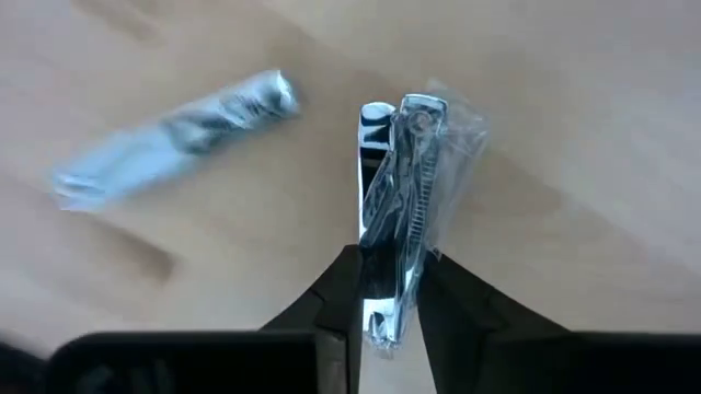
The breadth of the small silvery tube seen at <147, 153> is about 1.6 centimeters.
